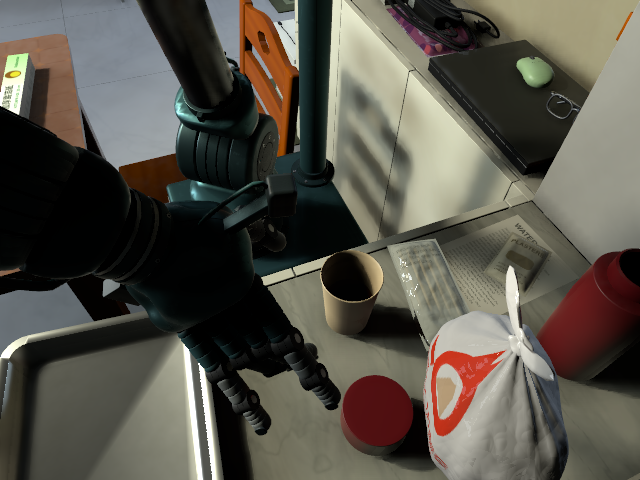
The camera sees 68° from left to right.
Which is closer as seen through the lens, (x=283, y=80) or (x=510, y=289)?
(x=510, y=289)

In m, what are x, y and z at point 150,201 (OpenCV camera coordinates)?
(-0.108, -0.025, 0.304)

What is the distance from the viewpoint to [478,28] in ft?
4.056

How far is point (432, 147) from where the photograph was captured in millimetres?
1120

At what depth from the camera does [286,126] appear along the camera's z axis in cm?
111.6

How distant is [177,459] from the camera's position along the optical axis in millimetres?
579

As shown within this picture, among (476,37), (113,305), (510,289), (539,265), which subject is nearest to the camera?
(510,289)

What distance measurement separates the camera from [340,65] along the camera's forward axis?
58.51 inches

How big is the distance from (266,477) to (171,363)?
0.655ft

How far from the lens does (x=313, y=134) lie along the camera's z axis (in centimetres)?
87.0

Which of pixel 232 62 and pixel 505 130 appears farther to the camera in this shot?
pixel 505 130

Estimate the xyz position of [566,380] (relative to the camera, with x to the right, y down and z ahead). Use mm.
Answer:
(338, 192, 654)

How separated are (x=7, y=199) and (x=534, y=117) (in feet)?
3.163

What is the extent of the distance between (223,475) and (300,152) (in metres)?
0.586

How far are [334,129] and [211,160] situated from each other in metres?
1.068

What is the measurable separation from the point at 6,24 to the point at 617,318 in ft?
11.538

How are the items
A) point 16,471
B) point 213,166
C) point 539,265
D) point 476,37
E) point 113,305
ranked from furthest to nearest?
point 476,37 → point 113,305 → point 539,265 → point 213,166 → point 16,471

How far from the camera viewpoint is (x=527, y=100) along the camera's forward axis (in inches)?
39.22

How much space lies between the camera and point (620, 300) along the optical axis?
52.2 centimetres

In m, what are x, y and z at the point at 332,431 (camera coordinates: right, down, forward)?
(0.016, 0.243, 0.605)

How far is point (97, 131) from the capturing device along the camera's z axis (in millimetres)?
2279

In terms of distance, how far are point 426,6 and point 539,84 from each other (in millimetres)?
373
